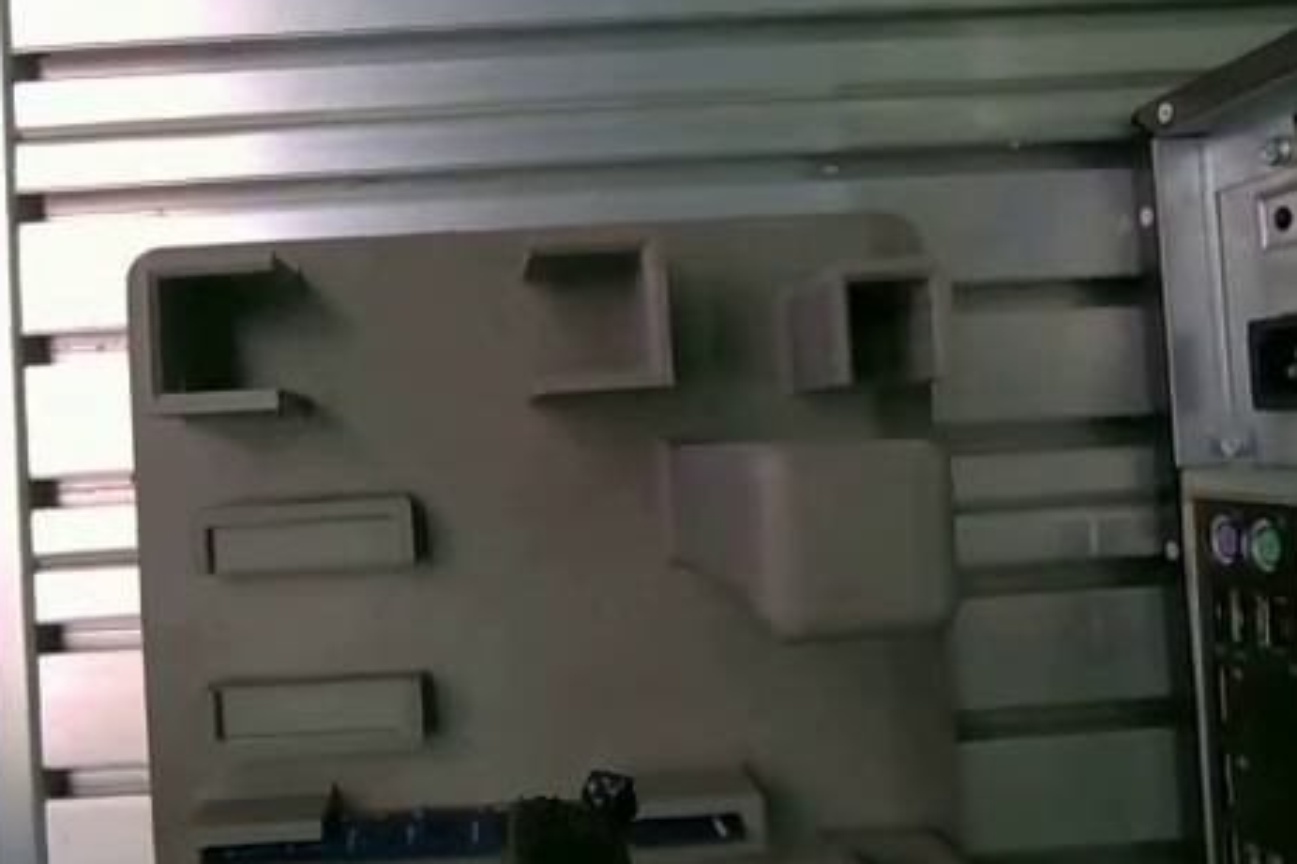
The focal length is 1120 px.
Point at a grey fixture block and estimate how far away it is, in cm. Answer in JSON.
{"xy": [828, 536], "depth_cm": 16.3}
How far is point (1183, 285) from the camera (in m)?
0.30
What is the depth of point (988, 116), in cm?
31.3
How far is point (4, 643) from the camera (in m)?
0.30
